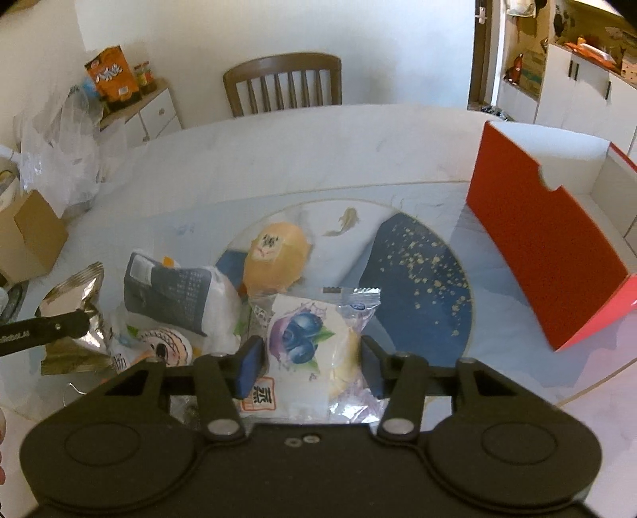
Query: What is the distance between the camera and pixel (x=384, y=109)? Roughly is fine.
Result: Estimated at 0.51 meters.
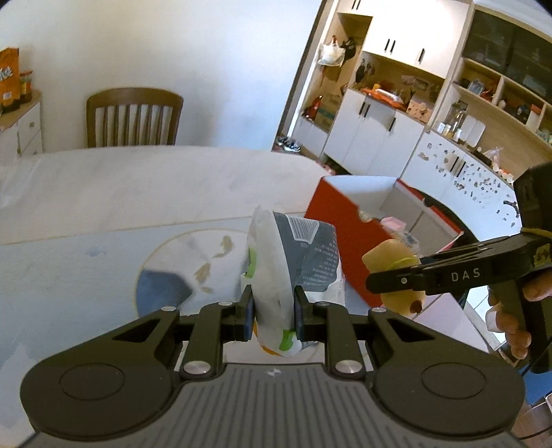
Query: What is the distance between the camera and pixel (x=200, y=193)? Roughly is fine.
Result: Estimated at 0.47 meters.
